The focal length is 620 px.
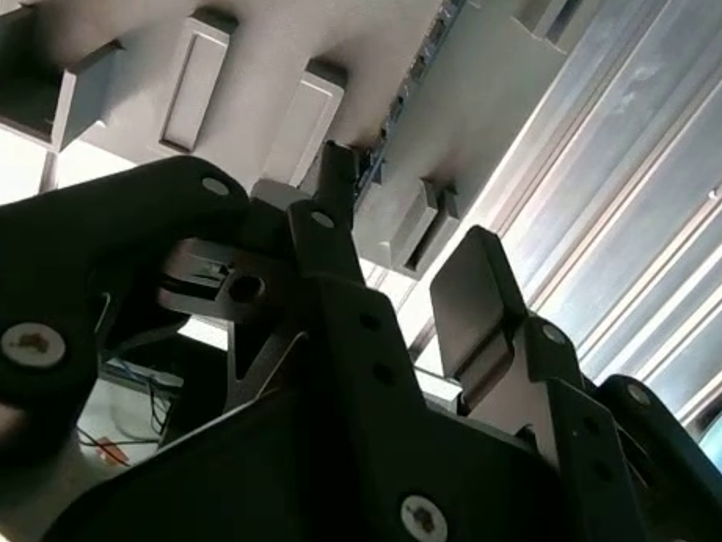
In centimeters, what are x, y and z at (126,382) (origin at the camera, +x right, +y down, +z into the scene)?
(-46.2, 22.0, 122.5)

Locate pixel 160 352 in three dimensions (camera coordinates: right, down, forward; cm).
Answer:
(-38.9, 15.8, 120.8)

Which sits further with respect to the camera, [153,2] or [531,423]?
[153,2]

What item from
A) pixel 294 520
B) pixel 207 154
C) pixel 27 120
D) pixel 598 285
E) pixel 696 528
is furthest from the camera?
pixel 598 285

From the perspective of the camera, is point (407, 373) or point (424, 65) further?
point (424, 65)

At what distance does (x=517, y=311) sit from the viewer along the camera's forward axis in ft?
0.422

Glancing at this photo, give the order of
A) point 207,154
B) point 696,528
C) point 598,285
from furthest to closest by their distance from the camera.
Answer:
point 598,285, point 207,154, point 696,528

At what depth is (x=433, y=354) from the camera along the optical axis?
1.107 feet

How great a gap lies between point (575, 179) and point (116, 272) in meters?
0.233

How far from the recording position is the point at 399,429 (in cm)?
7.7

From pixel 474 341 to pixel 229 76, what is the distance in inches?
6.59

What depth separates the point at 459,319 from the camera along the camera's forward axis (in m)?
0.143

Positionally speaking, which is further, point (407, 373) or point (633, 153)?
point (633, 153)

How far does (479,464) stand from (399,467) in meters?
0.019

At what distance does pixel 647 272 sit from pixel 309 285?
0.253m

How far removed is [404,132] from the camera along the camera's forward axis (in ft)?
0.857

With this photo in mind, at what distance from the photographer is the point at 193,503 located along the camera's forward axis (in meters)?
0.065

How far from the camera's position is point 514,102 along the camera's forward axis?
253 millimetres

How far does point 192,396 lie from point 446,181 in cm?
98.4

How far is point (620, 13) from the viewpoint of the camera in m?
0.238

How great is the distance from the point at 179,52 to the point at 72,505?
0.682 ft

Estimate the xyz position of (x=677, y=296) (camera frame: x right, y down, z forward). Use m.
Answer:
(0.158, 0.012, 0.309)

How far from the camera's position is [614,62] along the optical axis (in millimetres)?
248
